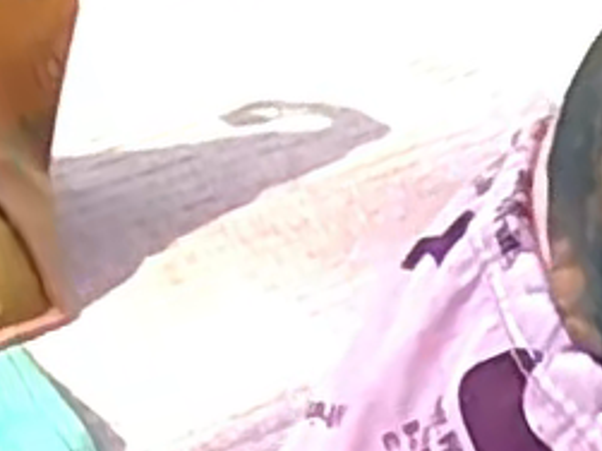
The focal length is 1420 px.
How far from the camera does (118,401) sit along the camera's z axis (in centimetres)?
96.4

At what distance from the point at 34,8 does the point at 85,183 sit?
21.4 centimetres

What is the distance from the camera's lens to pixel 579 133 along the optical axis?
0.750 feet

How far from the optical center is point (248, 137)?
1.309 metres

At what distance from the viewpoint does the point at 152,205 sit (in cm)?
121.9

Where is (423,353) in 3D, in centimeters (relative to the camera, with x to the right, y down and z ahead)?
(2.1, 2.2, 24.5)

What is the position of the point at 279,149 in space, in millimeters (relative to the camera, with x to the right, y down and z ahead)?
(-20, -69, 1302)

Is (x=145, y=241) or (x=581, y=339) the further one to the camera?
(x=145, y=241)

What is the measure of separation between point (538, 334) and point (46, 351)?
84.4 cm

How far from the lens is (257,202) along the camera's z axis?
4.016ft

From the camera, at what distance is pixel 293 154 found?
129.7cm

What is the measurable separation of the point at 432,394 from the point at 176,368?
0.753m

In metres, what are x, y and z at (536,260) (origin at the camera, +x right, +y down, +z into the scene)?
(0.039, 0.006, 0.235)

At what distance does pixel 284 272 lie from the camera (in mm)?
1098

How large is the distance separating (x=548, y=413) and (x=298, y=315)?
81.4 cm

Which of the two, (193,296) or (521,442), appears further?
(193,296)

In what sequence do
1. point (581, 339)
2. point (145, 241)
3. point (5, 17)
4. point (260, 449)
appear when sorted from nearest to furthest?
point (581, 339) < point (260, 449) < point (5, 17) < point (145, 241)

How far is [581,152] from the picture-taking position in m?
0.226

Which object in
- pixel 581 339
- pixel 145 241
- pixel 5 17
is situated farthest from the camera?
pixel 145 241

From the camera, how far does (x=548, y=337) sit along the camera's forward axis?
22.6cm

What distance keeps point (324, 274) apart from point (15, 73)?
0.929ft

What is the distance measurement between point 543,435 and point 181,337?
0.807 metres

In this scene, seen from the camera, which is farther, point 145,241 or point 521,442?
point 145,241
